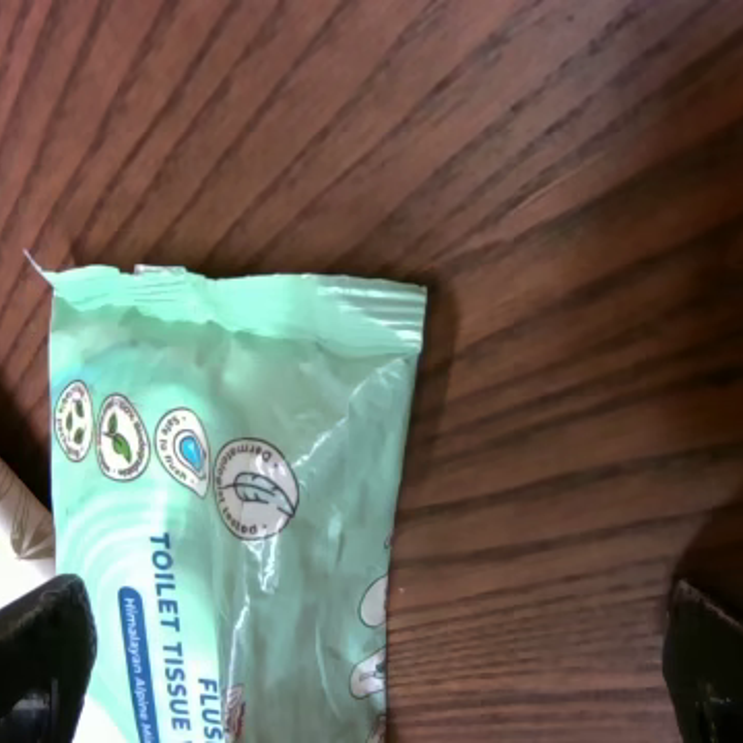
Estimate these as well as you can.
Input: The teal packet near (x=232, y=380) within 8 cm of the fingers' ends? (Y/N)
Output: Y
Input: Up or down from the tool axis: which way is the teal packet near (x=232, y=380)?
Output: up
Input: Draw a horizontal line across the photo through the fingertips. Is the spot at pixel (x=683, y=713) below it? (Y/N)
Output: Y
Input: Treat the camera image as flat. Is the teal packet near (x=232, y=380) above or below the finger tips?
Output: above
